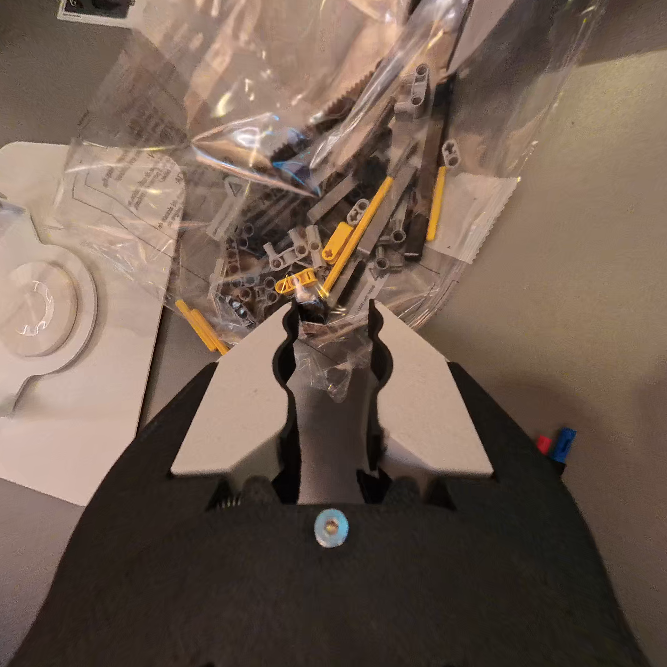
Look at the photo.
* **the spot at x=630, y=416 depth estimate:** 131 millimeters
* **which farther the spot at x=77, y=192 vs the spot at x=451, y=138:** the spot at x=77, y=192
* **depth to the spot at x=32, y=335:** 179 millimeters
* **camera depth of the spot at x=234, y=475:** 62 millimeters
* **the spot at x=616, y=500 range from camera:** 129 millimeters
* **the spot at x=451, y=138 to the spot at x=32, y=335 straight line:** 279 millimeters
